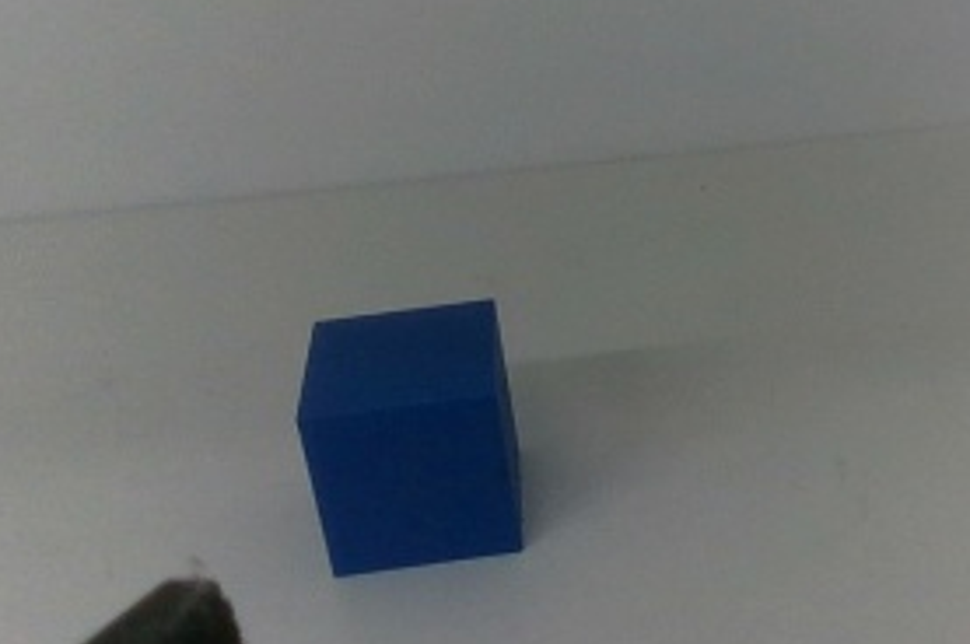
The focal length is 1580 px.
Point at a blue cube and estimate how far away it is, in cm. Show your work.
Location: (407, 397)
Opposite edges: (389, 311), (425, 561)
Size in pixels = √((425 − 389)² + (561 − 311)²) = 253 px
Physical size ≈ 6.8 cm
Depth = focal length × physical size / size in pixels = 1580 × 6.8 / 253 = 42.5 cm
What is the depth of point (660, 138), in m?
0.635
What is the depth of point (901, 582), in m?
0.395
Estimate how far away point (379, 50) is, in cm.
61.2
